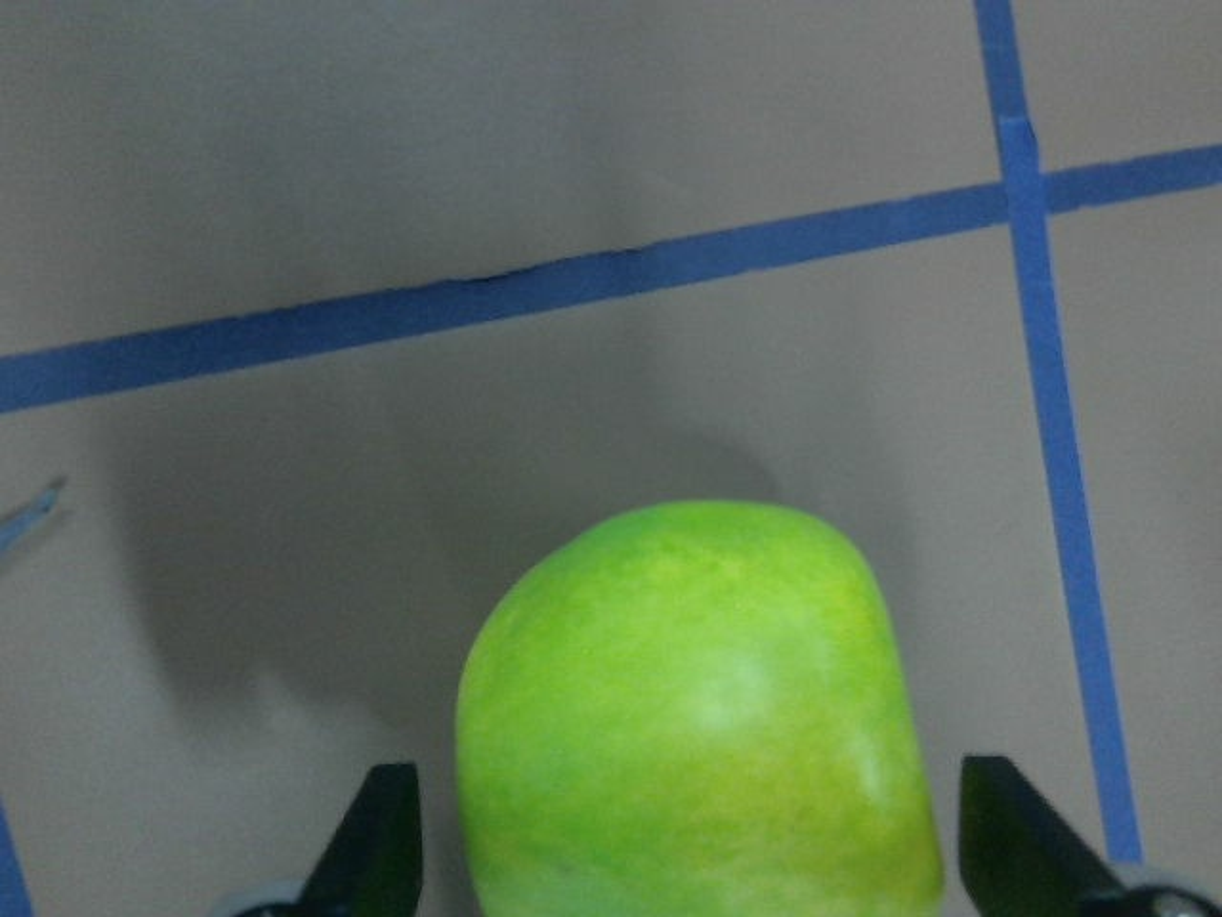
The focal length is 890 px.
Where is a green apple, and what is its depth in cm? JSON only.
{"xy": [690, 736], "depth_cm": 13.7}
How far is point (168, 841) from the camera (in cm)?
16.8
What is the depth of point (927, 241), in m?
0.20
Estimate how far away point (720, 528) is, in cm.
15.6
